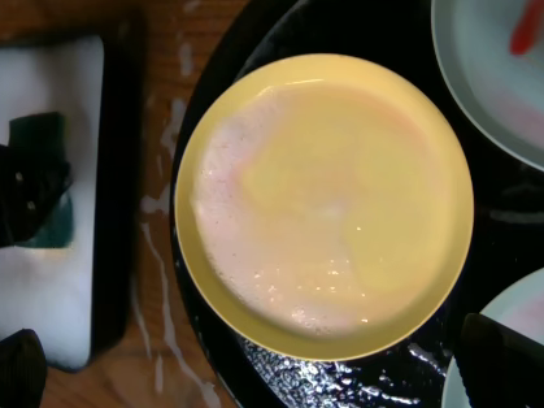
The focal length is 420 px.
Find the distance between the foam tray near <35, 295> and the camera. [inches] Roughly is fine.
13 inches.
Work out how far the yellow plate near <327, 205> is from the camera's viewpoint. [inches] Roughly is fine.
11 inches.
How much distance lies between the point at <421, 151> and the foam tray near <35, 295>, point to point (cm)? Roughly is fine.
32 centimetres.
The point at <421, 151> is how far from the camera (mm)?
243 millimetres.
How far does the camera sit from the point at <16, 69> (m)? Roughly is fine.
0.36 metres.
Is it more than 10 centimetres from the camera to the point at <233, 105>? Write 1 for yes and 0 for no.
1
